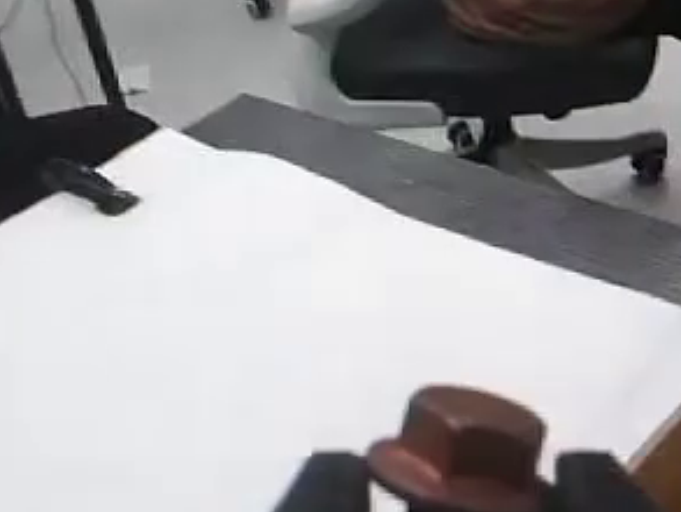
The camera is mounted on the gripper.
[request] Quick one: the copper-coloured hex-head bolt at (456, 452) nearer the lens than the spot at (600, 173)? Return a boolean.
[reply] True
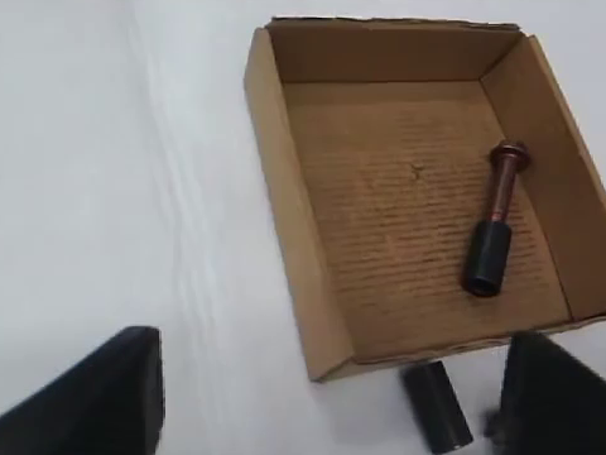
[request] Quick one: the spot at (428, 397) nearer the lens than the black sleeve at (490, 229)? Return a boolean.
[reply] True
